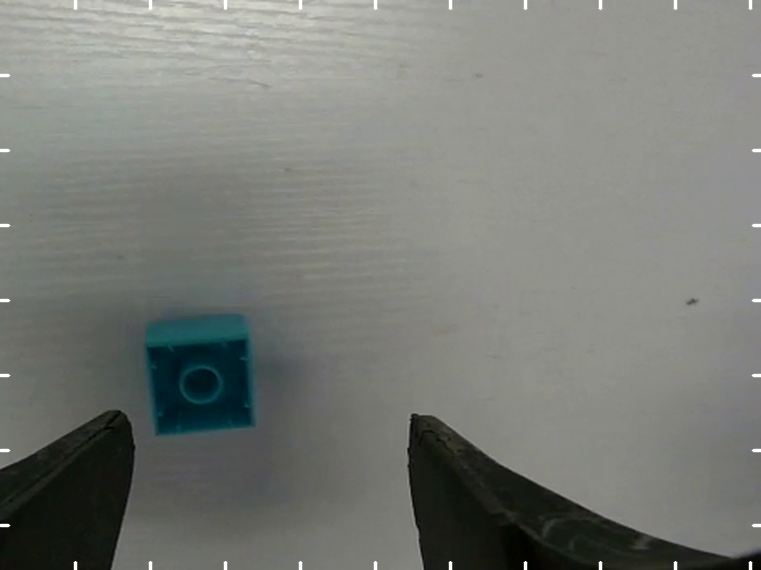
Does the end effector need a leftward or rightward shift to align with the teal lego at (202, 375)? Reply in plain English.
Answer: Aligning the TCP with the teal lego at (202, 375) requires a shift to the left.
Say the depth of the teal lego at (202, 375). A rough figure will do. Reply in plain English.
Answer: The camera is separated from the teal lego at (202, 375) by 20cm.
